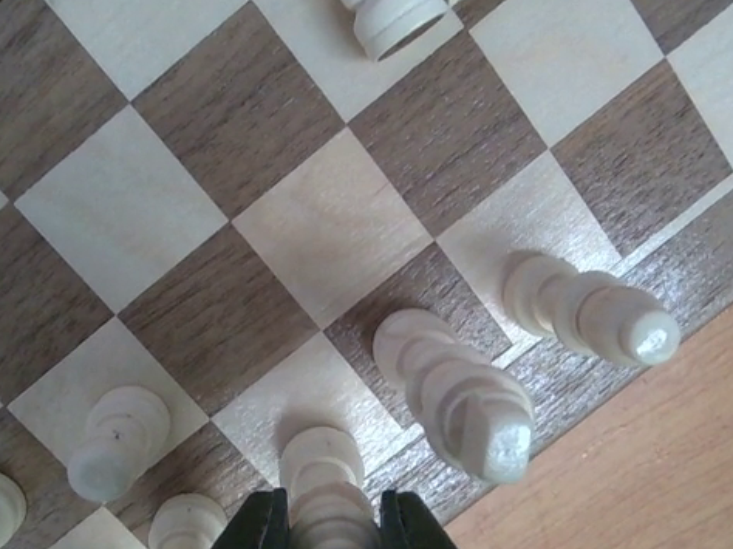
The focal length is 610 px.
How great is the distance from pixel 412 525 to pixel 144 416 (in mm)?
64

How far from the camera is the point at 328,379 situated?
129 mm

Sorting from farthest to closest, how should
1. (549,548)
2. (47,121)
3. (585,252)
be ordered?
1. (549,548)
2. (585,252)
3. (47,121)

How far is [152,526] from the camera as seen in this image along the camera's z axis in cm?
12.3

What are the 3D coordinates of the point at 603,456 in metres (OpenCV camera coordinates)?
(0.066, 0.051, 0.169)

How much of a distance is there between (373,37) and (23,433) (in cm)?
10.6

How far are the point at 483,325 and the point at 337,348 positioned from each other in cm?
3.2

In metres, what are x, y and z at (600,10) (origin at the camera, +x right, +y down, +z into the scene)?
(0.047, -0.053, 0.128)

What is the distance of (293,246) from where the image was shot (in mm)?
125

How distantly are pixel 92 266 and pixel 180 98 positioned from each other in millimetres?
38

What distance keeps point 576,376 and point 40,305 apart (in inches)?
4.57

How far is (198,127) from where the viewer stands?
11.9 centimetres

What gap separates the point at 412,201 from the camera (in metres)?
0.127

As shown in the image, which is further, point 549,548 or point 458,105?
point 549,548

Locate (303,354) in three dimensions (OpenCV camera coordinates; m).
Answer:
(-0.013, 0.017, 0.128)

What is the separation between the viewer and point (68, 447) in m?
0.123

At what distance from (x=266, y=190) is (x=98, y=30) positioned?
0.043 m

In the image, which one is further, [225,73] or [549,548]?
[549,548]

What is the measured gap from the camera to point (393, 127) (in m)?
0.125

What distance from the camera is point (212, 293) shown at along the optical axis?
0.123 m

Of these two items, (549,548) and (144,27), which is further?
(549,548)

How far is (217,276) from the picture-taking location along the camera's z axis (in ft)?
0.404

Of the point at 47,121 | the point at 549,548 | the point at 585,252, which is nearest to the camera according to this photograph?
the point at 47,121
